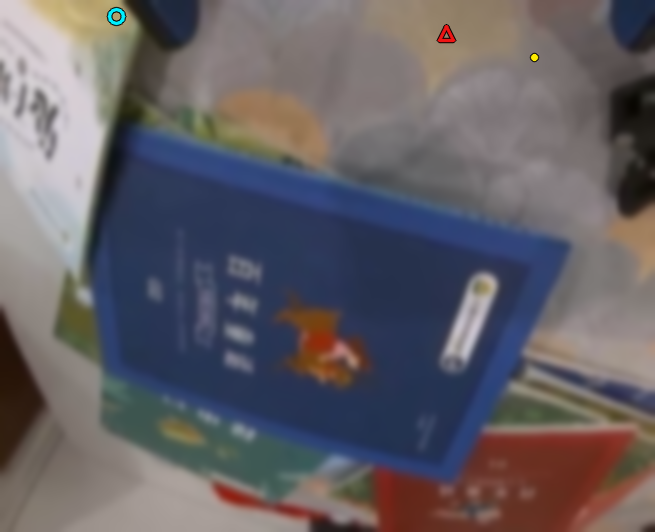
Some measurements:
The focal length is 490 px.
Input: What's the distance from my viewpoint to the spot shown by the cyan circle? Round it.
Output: 17 centimeters
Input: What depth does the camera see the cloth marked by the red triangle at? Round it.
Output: 16 centimeters
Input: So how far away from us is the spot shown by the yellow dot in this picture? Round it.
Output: 16 centimeters
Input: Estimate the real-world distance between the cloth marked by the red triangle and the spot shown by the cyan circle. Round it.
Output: 13 centimeters
